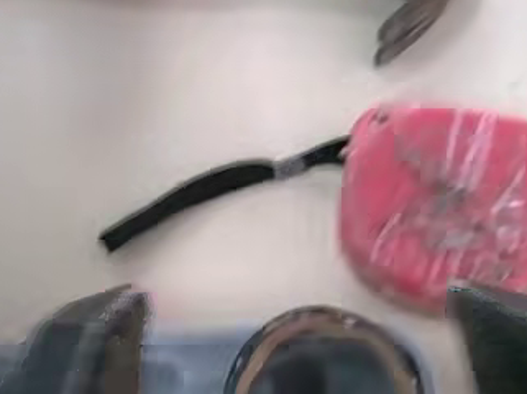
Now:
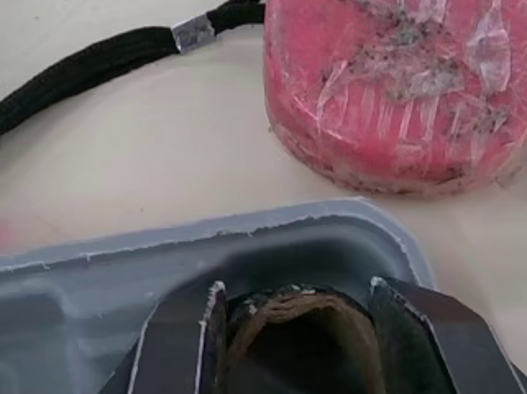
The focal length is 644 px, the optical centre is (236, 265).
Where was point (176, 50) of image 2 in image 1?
[275, 176]
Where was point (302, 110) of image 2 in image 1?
[363, 247]
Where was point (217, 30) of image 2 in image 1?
[307, 165]
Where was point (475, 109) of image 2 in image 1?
[489, 262]
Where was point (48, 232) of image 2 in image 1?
[170, 309]
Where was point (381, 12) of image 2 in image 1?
[430, 178]
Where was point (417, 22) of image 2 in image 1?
[456, 189]
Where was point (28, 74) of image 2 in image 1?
[165, 186]
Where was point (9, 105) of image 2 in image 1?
[151, 211]
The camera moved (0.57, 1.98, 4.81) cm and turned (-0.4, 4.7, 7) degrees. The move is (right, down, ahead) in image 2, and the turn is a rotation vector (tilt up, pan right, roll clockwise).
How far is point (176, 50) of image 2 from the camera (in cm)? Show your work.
Same point in image 1: (275, 176)
Lens distortion: small
Without the rotation = (275, 176) rotated by (0.4, -4.7, -7) degrees = (211, 171)
Disparity in y = 171 − 50 = 121 px
Pixels from centre = 171 − 265 = -94 px
Depth = (focal length × move down − pixels from centre × move ahead) / disparity = (644 × 1.98 − (-94) × 4.81) / 121 = (1275.12 − (-452.14)) / 121 = 1727.26 / 121 = 14.3 cm
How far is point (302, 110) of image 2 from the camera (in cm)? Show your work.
Same point in image 1: (363, 247)
Lens distortion: small
Without the rotation = (363, 247) rotated by (0.4, -4.7, -7) degrees = (306, 231)
Disparity in y = 231 − 110 = 121 px
Pixels from centre = 231 − 265 = -34 px
Depth = (focal length × move down − pixels from centre × move ahead) / disparity = (644 × 1.98 − (-34) × 4.81) / 121 = (1275.12 − (-163.54)) / 121 = 1438.66 / 121 = 11.9 cm
